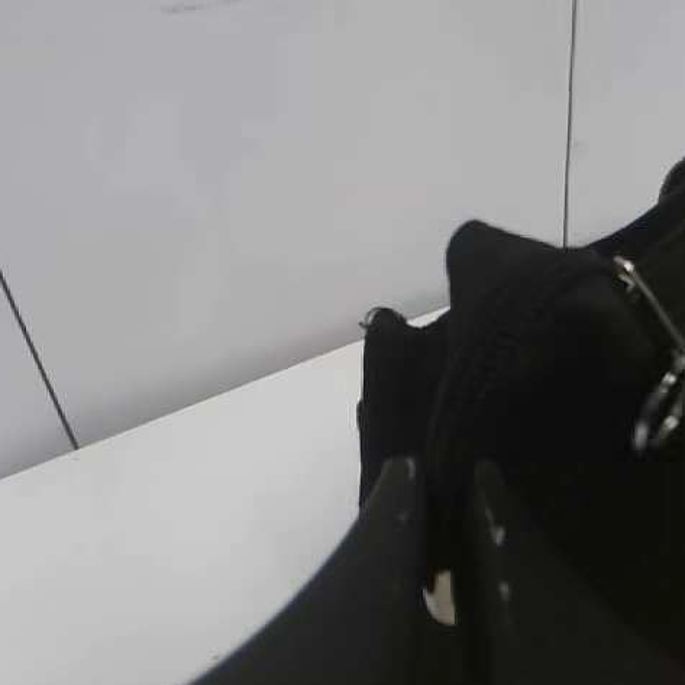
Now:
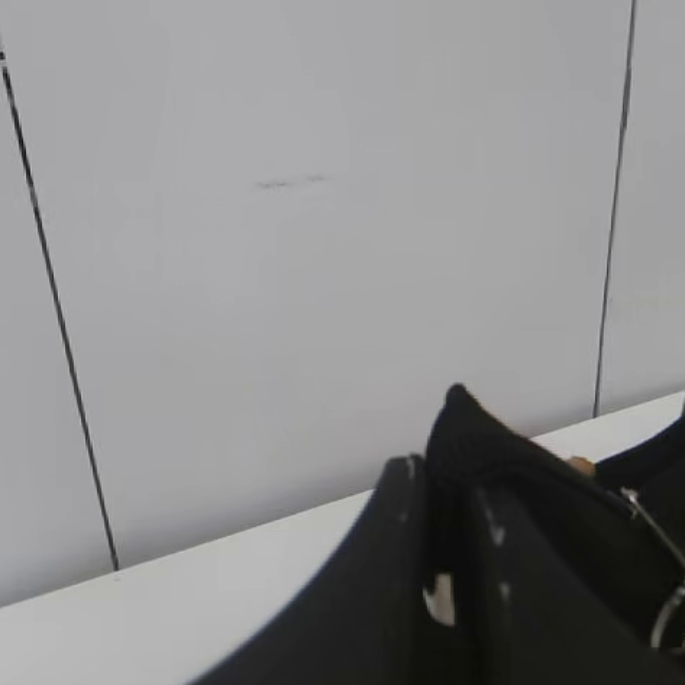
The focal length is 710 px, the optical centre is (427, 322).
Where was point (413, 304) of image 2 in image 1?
[360, 146]
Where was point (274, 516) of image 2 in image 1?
[236, 385]
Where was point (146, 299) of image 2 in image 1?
[52, 151]
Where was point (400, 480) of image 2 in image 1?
on the gripper
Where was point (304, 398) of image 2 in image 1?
[252, 258]
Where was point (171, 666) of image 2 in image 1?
[139, 536]
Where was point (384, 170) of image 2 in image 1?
out of view
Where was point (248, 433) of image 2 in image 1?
[194, 300]
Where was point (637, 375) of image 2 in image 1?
[606, 215]
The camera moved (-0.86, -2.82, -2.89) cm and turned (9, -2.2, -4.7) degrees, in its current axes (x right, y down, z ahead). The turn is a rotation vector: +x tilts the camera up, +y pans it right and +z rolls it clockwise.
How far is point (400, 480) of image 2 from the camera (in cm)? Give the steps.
In image 1: it moves with the camera, so can't triangulate
Estimated depth ≈ 10.7 cm
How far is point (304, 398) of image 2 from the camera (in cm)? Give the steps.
In image 1: (252, 258)
Lens distortion: small
Corrected for the turn = (252, 258) rotated by (-9, 2.2, 4.7) degrees = (282, 357)
Disparity in y = 357 − 398 = -41 px
Pixels from centre = 357 − 322 = 35 px
Depth = (focal length × move down − pixels from centre × move ahead) / disparity = (710 × (-2.82) − 35 × (-2.89)) / (-41) = (-2002.2 − (-101.15)) / (-41) = -1901.05 / (-41) = 46.4 cm
